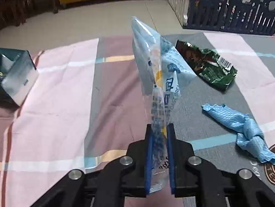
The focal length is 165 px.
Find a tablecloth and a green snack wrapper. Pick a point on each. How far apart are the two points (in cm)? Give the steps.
Tablecloth: at (58, 103), depth ~ 23.7 cm
Green snack wrapper: at (208, 64), depth ~ 29.5 cm
Offset across the image ~ 26.8 cm
Depth offset = 29.5 - 23.7 = 5.8 cm
Total distance = sqrt(offset across the image**2 + depth offset**2) = sqrt(26.8**2 + 5.8**2) = 27.4 cm
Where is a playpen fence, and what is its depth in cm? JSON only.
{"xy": [246, 6], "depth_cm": 126.6}
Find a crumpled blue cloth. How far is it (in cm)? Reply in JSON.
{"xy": [243, 130], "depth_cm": 21.0}
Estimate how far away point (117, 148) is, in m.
0.20
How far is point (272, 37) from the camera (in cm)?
49.2
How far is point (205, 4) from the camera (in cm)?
125.1
